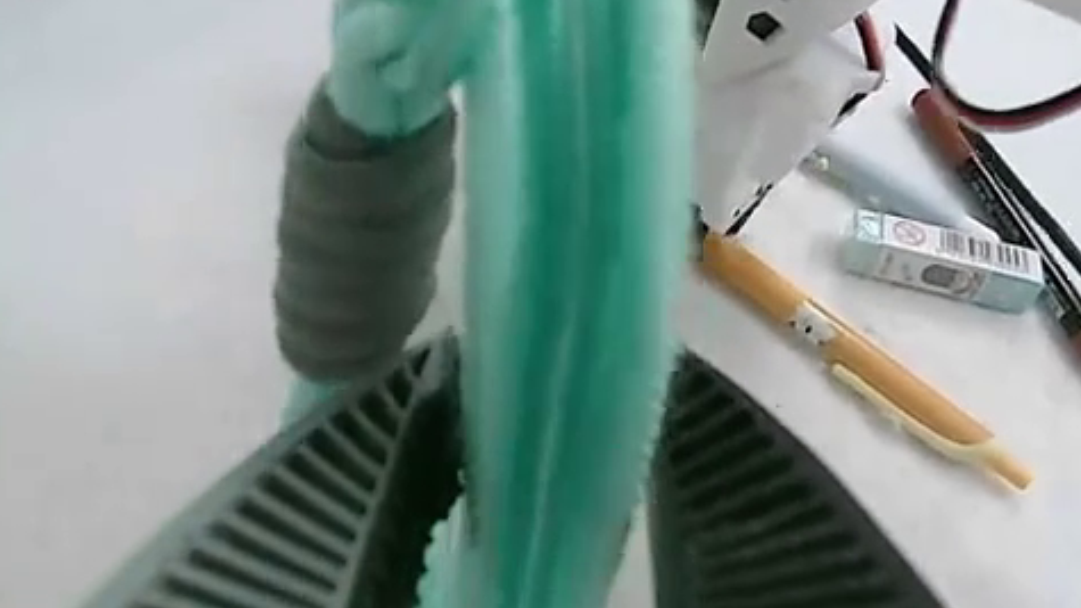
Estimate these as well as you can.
Work out how long the small eraser box is. Measure in inches. Digits only. -> 2.4
How far back from the lens is the small eraser box? Measure in inches. Digits only. -> 13.1
How wide should I open the fingers to get around the small eraser box? Measure in inches. Digits only. -> 0.9
